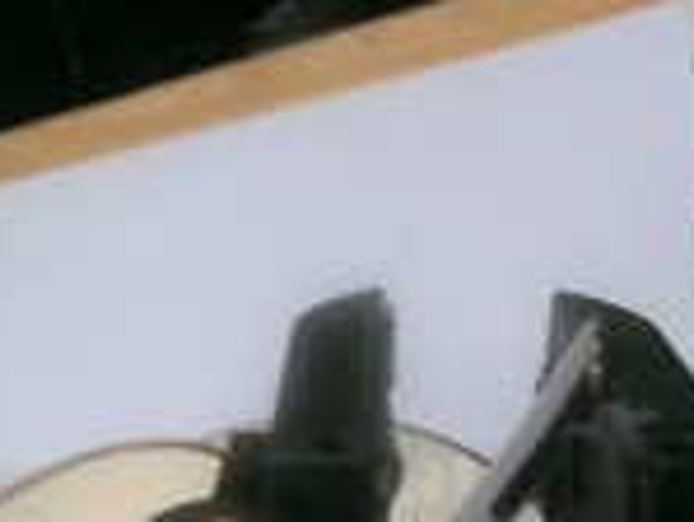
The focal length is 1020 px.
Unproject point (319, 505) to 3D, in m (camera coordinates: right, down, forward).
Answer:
(-0.002, 0.019, 0.077)

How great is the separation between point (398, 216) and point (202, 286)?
0.256ft

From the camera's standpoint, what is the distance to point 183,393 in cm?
33.4

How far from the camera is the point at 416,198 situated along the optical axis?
36.4 centimetres

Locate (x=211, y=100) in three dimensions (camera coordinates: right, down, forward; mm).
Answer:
(-71, -84, 542)

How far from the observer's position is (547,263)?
0.308m

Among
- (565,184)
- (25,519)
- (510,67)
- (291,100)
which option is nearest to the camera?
(25,519)

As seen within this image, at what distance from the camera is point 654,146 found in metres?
0.328

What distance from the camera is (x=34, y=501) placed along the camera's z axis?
20.3 centimetres

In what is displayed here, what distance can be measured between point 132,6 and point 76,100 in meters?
0.217

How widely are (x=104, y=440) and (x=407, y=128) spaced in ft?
0.550

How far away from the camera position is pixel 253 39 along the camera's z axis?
213.7 cm

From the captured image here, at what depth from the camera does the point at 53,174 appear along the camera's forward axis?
0.509 metres

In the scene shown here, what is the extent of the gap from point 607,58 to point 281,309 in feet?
0.503

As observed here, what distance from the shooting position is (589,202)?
0.322 m

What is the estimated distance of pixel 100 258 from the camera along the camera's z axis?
42.6 centimetres

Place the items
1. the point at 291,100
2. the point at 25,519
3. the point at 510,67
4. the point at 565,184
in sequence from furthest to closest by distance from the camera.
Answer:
the point at 291,100, the point at 510,67, the point at 565,184, the point at 25,519

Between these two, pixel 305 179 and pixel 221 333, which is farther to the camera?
pixel 305 179

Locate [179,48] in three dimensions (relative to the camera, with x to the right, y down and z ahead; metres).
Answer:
(-0.315, -0.396, 1.947)

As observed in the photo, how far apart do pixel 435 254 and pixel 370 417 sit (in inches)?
9.95

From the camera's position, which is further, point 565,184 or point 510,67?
point 510,67

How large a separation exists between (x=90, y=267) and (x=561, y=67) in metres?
0.205
